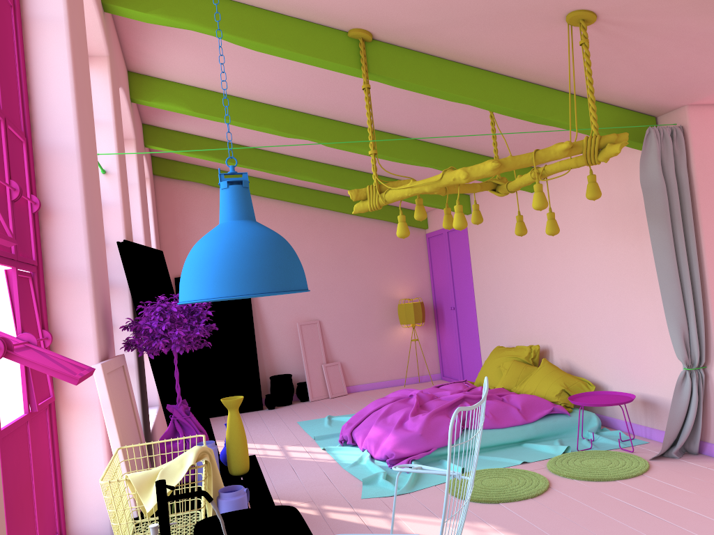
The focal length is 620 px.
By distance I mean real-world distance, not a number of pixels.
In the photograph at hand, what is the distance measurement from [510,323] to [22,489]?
6894 mm

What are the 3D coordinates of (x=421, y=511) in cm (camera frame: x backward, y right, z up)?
(-459, 48, -176)

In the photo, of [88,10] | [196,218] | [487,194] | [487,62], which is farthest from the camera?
[196,218]

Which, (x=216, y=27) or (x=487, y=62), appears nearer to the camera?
(x=216, y=27)

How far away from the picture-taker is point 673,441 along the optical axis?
17.2 feet

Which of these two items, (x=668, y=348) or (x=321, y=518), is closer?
(x=321, y=518)

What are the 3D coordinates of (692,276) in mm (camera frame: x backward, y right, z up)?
(-5093, 2760, -19)

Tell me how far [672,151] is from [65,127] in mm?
4548

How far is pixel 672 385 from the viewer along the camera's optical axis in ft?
18.2

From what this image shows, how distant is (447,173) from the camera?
13.9ft

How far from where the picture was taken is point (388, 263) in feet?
35.1

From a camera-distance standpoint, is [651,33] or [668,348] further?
[668,348]

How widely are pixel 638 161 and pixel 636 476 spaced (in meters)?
2.79

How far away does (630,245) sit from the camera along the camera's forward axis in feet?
19.4

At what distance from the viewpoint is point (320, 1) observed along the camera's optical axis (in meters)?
4.35

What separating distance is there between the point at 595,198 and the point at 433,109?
7.67 ft

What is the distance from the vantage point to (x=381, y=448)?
6.01m

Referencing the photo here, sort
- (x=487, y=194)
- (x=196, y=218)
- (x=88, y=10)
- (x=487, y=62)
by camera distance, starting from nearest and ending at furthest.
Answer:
(x=88, y=10), (x=487, y=62), (x=487, y=194), (x=196, y=218)

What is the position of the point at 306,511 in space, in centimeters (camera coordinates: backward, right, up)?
(-485, -40, -186)

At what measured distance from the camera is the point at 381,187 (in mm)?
4708

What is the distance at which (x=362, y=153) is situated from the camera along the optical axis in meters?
6.92

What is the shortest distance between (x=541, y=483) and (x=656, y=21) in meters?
3.42

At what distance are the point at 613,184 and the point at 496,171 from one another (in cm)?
257
